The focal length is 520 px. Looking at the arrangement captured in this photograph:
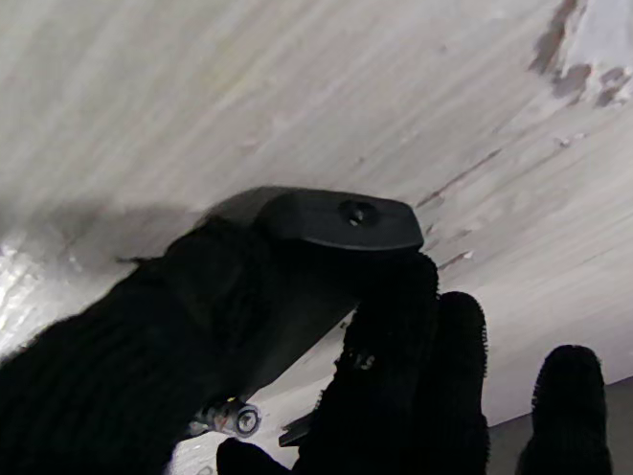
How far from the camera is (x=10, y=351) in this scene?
0.483 ft

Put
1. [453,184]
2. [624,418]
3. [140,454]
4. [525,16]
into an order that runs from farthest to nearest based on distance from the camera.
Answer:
[624,418]
[453,184]
[525,16]
[140,454]

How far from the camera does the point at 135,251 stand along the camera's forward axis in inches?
4.63

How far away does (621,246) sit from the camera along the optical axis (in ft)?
0.530

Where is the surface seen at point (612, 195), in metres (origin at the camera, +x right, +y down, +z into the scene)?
(0.080, -0.011, 0.132)

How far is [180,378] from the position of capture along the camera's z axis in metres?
0.067

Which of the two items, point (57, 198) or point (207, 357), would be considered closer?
point (207, 357)

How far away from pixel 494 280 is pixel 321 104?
0.333 ft

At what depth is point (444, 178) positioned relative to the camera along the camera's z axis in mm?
113

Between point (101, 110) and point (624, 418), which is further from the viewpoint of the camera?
point (624, 418)

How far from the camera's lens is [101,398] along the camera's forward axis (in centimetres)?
6.0

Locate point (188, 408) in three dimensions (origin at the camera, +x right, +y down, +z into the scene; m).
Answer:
(-0.016, 0.022, 0.068)

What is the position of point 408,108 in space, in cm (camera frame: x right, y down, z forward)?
(1.7, -2.3, 9.4)

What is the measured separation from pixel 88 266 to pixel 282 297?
4.2 centimetres

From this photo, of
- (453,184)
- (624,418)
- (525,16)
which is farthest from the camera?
(624,418)

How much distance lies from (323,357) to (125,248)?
4.18 inches

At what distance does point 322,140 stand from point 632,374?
38.7 centimetres

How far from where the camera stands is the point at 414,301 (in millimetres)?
111

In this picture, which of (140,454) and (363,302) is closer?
(140,454)

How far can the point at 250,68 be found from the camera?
82 millimetres

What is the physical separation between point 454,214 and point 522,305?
8.3 cm

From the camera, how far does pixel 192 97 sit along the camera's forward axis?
0.280 ft
